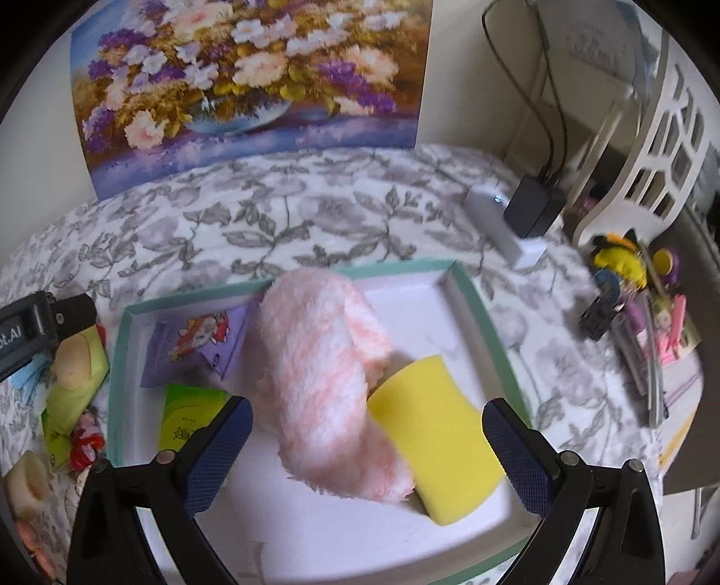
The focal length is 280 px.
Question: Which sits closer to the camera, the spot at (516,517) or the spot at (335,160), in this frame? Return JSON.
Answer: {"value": "spot at (516,517)"}

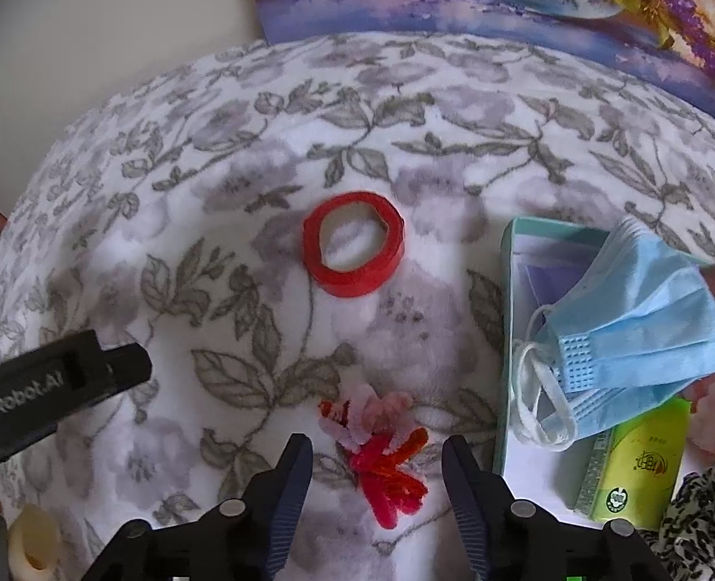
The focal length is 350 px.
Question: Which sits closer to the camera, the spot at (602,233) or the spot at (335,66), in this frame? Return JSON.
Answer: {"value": "spot at (602,233)"}

